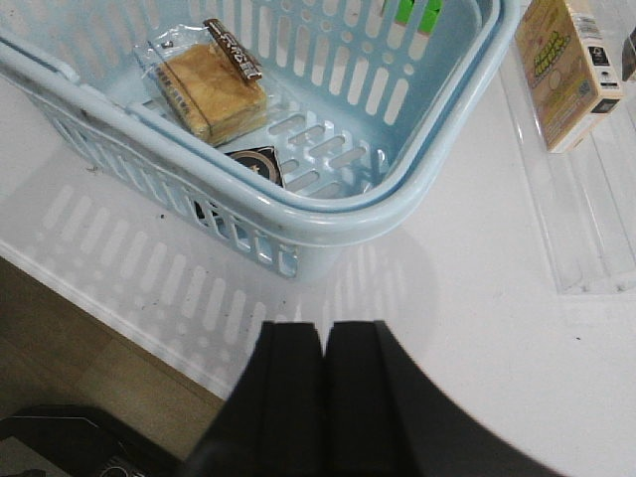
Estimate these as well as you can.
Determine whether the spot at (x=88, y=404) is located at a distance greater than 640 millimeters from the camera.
Yep
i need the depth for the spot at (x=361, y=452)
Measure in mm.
It's roughly 75 millimeters from the lens.
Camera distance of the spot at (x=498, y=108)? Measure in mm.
About 499 millimeters from the camera.
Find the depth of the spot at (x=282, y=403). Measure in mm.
Around 85 millimeters.
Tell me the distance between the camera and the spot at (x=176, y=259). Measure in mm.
Close to 398 millimeters.
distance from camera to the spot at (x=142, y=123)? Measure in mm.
Roughly 233 millimeters from the viewpoint.
